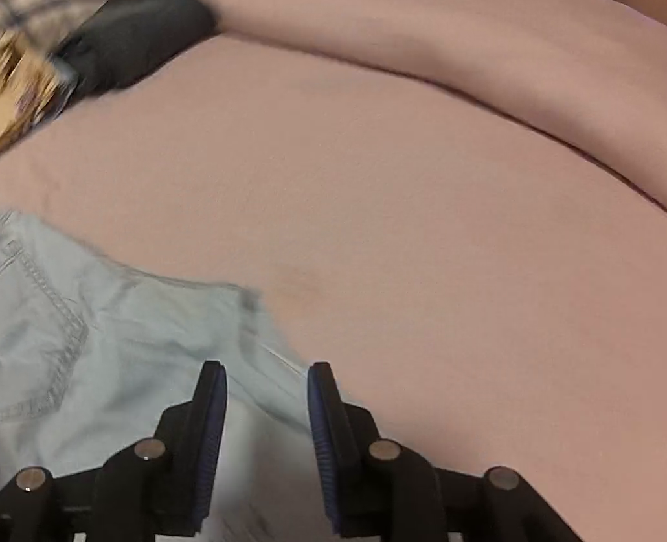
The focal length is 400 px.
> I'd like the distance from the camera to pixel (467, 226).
roughly 0.328m
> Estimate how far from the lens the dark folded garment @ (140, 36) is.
roughly 0.406m
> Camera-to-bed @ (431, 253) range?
roughly 0.309m
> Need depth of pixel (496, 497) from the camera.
roughly 0.075m
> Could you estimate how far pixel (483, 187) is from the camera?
roughly 0.352m
